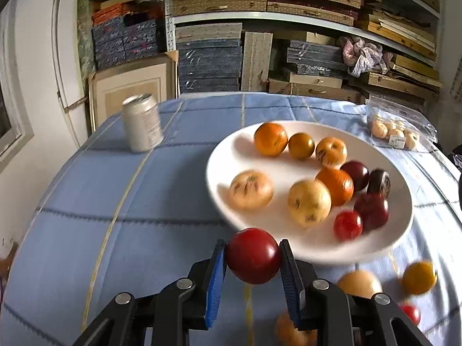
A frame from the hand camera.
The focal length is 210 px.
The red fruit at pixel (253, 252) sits 0.11 m from the camera.
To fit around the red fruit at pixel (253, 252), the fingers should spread 0.03 m.
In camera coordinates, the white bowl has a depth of 0.28 m.
